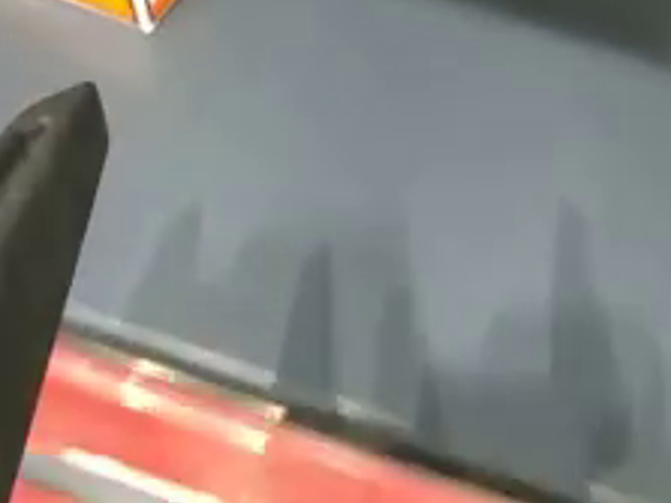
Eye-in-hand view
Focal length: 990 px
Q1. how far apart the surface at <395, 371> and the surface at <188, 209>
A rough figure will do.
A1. The surface at <395, 371> and the surface at <188, 209> are 73 millimeters apart.

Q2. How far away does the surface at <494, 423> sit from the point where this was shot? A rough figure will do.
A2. The surface at <494, 423> sits 259 millimeters from the camera.

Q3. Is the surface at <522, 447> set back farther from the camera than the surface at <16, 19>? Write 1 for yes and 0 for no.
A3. 0

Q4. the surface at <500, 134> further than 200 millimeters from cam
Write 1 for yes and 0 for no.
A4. 1

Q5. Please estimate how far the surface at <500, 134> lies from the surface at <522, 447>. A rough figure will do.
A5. The distance from the surface at <500, 134> to the surface at <522, 447> is 93 millimeters.

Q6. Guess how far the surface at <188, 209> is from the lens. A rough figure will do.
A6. The z-distance from the camera to the surface at <188, 209> is 282 millimeters.

